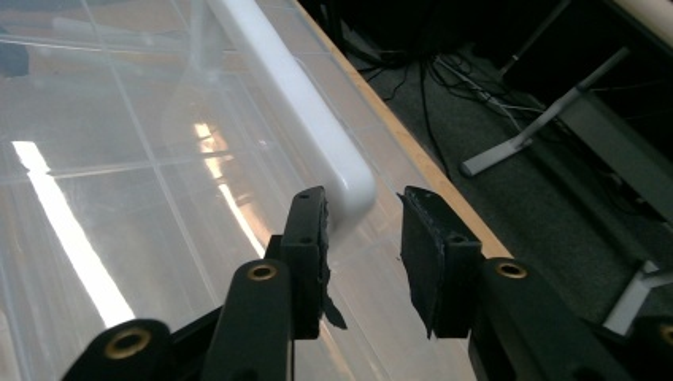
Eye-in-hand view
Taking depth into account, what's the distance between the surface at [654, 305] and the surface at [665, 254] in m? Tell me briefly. I get 0.3 m.
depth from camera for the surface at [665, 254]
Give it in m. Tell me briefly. 1.6 m from the camera.
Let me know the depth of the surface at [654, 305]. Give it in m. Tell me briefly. I'd estimate 1.4 m.
